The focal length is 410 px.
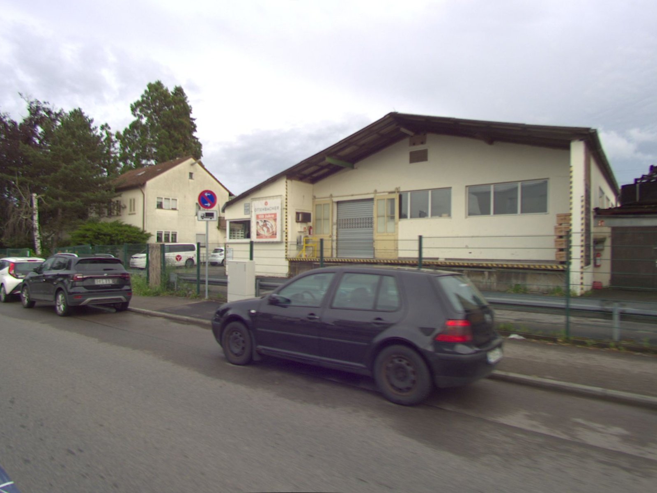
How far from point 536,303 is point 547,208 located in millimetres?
9493

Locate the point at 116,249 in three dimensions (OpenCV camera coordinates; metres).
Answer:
(-15.41, 0.23, 28.58)

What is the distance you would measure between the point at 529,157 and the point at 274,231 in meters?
11.5

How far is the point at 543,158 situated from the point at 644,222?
3736mm

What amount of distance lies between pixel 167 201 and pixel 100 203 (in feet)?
18.8

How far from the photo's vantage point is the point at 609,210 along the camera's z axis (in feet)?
49.7

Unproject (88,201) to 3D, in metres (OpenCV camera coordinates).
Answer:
(-19.04, -3.48, 31.02)

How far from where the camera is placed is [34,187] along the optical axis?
34068 millimetres

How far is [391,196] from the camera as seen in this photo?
1910cm

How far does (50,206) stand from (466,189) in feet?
97.5

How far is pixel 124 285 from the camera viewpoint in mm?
10739

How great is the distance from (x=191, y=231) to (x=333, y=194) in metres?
19.2

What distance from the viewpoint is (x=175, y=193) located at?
34.3m

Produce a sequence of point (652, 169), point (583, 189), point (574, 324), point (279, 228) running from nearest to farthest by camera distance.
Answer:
1. point (574, 324)
2. point (583, 189)
3. point (652, 169)
4. point (279, 228)

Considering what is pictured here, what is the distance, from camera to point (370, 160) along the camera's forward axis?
19.8 metres

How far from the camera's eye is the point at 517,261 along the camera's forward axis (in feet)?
52.3

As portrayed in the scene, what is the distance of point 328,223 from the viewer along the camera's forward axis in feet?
69.8

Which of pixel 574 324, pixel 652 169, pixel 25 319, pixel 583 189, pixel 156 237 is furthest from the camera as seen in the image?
pixel 156 237

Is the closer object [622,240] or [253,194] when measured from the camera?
[622,240]

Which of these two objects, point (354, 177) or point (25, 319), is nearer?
point (25, 319)

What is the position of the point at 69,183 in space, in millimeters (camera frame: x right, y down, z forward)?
(-20102, -4738, 30289)

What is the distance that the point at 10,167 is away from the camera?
3350 centimetres

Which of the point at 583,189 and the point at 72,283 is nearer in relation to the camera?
the point at 72,283
